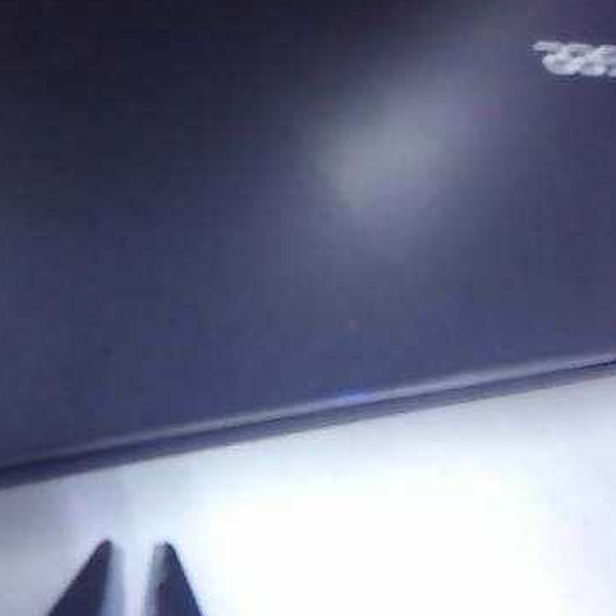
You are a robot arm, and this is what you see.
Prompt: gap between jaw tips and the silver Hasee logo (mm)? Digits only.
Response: 156

